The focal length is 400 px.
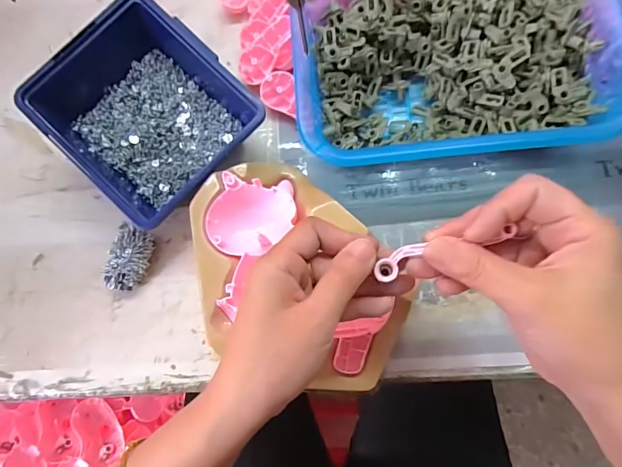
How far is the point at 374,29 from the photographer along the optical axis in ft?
1.16

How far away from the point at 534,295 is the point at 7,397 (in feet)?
1.38

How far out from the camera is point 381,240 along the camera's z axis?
1.164ft

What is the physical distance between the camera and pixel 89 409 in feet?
2.20

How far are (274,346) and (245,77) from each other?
10.89 inches

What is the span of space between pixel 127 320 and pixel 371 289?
0.23m

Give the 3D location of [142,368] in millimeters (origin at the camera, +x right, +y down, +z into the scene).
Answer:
(-146, 118, 336)

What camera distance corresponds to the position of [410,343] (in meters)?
0.34

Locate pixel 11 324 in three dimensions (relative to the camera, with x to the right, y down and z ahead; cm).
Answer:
(-27.8, 8.4, 35.2)

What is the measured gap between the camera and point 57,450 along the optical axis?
65.4 cm

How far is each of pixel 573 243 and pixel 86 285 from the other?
0.38m

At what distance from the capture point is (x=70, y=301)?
0.36 m

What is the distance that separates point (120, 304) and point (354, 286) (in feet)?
0.79

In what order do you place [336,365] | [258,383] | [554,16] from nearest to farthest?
[258,383]
[336,365]
[554,16]

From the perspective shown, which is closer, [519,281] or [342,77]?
[519,281]

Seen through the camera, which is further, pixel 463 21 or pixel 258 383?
pixel 463 21

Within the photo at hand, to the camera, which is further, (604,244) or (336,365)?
(336,365)

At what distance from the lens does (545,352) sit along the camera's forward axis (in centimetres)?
20.9

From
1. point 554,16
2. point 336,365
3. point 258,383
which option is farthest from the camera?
point 554,16

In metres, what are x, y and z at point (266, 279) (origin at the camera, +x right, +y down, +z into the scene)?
(-0.025, 0.025, 0.219)

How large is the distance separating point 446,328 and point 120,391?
0.28 meters

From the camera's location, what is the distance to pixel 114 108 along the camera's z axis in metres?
0.37

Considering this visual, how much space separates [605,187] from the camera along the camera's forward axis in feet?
1.17
